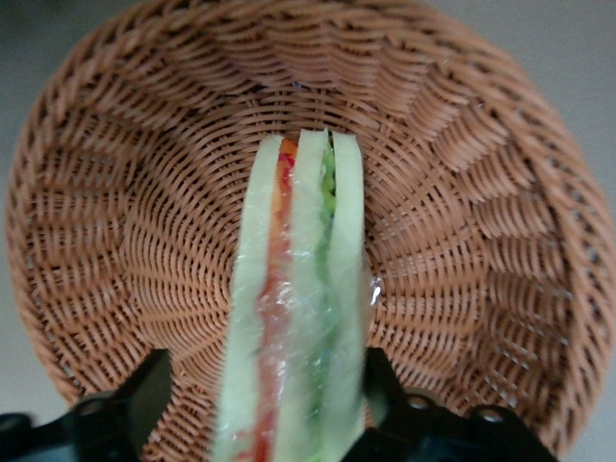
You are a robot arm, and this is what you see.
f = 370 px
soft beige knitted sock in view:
No.
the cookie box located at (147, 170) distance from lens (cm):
Not in view.
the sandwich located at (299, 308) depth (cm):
13.1
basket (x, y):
(461, 221)
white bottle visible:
No.
